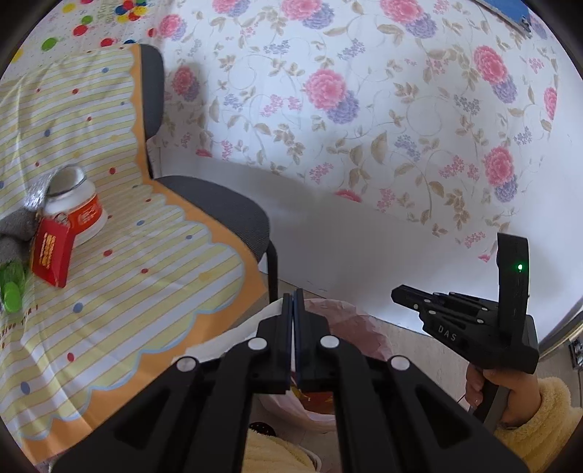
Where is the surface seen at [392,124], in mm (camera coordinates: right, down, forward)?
(243, -291, 444)

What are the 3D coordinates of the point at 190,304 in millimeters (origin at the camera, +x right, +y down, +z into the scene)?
(-107, 63, 216)

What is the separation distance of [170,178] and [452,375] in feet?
3.77

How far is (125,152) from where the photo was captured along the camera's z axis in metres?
0.35

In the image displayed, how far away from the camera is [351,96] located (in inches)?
17.38

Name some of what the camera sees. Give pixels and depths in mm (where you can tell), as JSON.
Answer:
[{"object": "grey rag", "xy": [14, 228]}, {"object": "white paper tissue", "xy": [233, 338]}, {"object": "pink bag", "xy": [357, 327], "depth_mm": 471}, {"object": "instant noodle cup", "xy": [75, 207]}, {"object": "grey chair", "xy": [225, 207], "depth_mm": 345}, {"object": "red packet", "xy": [51, 254]}]

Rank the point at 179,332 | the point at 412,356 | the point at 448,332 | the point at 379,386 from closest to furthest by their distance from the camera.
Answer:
the point at 379,386, the point at 448,332, the point at 179,332, the point at 412,356

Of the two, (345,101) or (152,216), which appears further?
(345,101)

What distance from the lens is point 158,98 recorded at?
360 millimetres

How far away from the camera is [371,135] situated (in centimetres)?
48.0

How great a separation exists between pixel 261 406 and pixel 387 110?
81.1cm

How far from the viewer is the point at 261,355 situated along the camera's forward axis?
2.87 inches

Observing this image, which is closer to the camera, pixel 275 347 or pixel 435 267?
pixel 275 347

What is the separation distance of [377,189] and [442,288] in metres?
0.41

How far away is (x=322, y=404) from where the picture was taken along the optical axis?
0.41 meters

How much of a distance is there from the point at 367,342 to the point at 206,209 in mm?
426

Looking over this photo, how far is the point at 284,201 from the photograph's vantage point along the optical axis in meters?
0.68

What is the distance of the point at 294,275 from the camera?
2.744 ft
